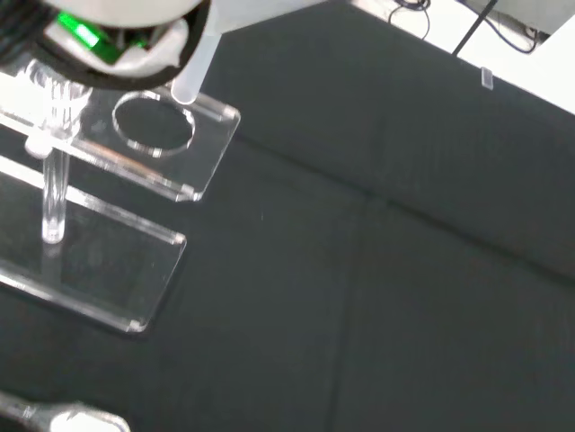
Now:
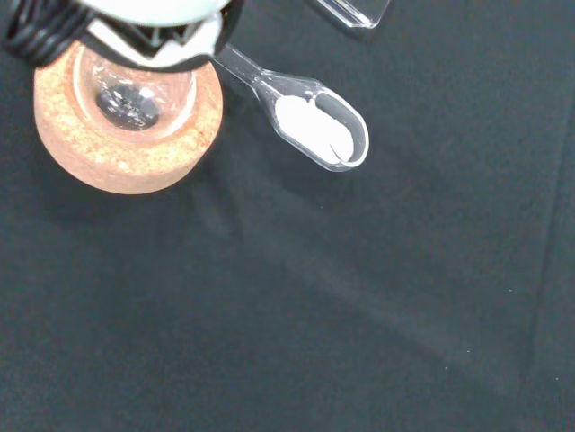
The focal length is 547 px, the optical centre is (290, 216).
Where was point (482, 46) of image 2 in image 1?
[252, 307]
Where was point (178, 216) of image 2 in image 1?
out of view
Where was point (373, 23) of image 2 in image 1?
[146, 321]
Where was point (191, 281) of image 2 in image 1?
out of view
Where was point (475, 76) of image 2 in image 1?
[246, 336]
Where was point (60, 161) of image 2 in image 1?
out of view
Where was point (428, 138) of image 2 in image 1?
[200, 408]
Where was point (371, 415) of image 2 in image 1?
out of view
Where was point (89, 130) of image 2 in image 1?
out of view
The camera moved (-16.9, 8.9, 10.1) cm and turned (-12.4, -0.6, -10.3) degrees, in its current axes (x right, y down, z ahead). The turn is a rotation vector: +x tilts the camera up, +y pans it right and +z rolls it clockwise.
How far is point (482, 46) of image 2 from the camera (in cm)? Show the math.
In image 1: (252, 307)
Lens distortion: small
With the camera's turn undone = (252, 307) rotated by (12.4, 0.6, 10.3) degrees = (253, 181)
Disparity in x = 253 - 482 = -229 px
Pixels from centre = 253 - 290 = -37 px
Depth = (focal length · move right - pixels from centre · move ahead) / disparity = (547 · (-16.9) - (-37) · 10.1) / (-229) = (-9244.3 - (-373.7)) / (-229) = -8870.6 / (-229) = 38.7 cm
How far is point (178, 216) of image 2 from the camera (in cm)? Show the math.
In image 1: out of view, so can't triangulate
Estimated depth ≈ 26.2 cm
